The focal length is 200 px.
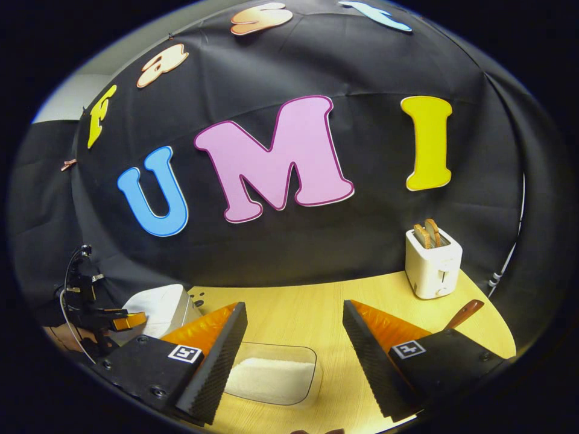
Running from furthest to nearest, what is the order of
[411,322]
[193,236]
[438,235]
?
[193,236] > [438,235] > [411,322]

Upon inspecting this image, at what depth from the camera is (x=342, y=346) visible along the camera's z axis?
0.347m

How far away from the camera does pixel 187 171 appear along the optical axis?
468mm

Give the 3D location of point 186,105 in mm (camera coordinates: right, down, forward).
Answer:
(-276, -345, 386)

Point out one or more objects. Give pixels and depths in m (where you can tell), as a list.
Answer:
- wooden spoon handle [464,314]
- rice cooker [159,307]: 0.364 m
- white toaster [432,261]: 0.353 m

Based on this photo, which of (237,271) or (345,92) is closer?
(345,92)

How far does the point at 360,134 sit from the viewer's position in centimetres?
40.1

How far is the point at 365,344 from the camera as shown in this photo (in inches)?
3.19

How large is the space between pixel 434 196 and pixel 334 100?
0.405 m

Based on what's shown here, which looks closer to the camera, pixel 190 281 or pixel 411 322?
pixel 411 322

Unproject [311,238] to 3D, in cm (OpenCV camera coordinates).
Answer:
(6.3, 6.9, 54.0)

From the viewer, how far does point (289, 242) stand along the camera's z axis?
21.71 inches

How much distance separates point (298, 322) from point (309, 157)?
50.5cm

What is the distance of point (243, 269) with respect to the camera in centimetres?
62.9

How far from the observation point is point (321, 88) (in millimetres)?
360

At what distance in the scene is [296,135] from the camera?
0.412m

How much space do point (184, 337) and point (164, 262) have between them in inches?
28.46

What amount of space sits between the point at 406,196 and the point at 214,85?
61.5 centimetres
